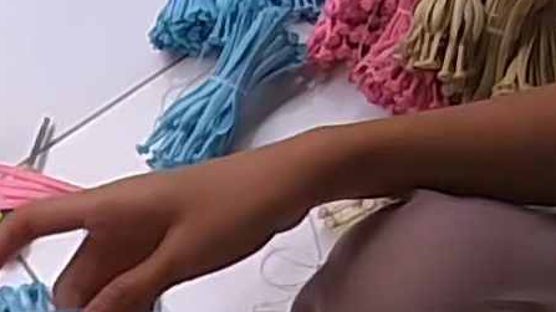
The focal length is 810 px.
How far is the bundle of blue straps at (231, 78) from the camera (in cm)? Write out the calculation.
Edges: (291, 15), (148, 168)
Physical size ≈ 22.1 cm
Apparent size = √((291 − 148)² + (168 − 15)²) = 209 px
Distance = focal length × physical size / apparent size = 810 × 22.1 / 209 = 85.7 cm
